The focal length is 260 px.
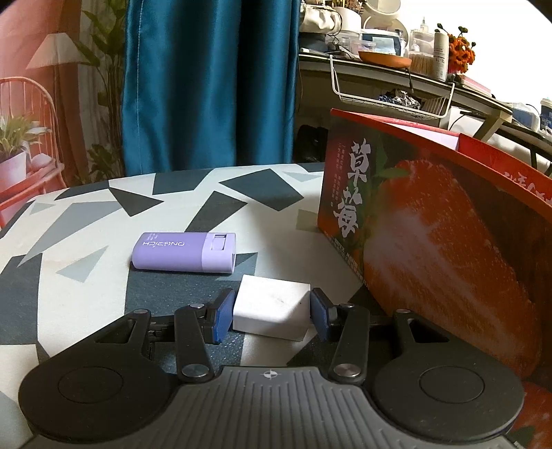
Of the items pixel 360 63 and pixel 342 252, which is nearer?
pixel 342 252

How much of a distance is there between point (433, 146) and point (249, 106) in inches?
16.98

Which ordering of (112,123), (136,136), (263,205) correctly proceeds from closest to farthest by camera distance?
(263,205) < (136,136) < (112,123)

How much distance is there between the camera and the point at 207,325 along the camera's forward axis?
99mm

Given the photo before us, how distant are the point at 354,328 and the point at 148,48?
1.524 feet

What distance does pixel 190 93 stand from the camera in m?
0.387

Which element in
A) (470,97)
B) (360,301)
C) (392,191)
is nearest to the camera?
(392,191)

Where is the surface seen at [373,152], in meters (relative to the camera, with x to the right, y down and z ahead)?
(0.076, -0.060, 0.175)

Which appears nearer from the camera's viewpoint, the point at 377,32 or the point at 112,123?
the point at 377,32

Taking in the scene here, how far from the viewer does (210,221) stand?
29.0 cm

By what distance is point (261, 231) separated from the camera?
0.278 meters

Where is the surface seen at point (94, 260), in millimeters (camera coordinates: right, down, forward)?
(-178, 27, 215)

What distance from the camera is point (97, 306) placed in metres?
0.168

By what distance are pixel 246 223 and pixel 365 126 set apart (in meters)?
0.167

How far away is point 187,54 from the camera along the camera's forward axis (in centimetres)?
34.1

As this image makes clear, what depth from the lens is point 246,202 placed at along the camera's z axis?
33.9 cm

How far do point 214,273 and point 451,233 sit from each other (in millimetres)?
180

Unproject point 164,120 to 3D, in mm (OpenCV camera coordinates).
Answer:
(-194, -205, 407)

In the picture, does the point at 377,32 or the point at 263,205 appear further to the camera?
the point at 377,32

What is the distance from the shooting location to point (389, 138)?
155 millimetres

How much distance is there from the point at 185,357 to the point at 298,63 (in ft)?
2.469

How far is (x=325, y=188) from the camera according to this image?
26.1 cm

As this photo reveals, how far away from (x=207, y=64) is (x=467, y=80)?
0.700m
